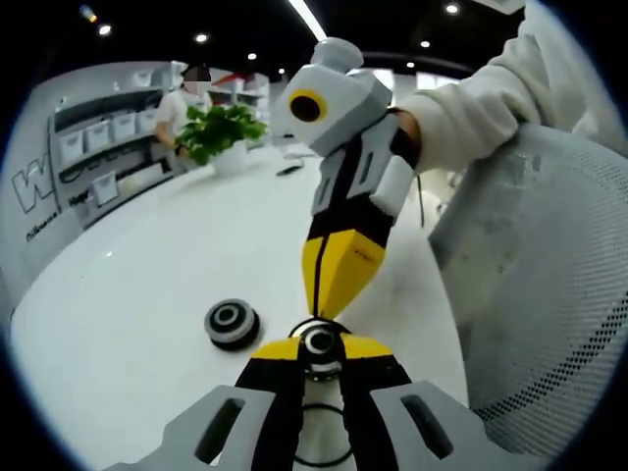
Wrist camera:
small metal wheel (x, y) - 320,342
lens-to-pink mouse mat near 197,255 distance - not found
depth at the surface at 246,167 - 84.3 centimetres
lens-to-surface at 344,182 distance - 14.4 centimetres
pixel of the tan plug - not found
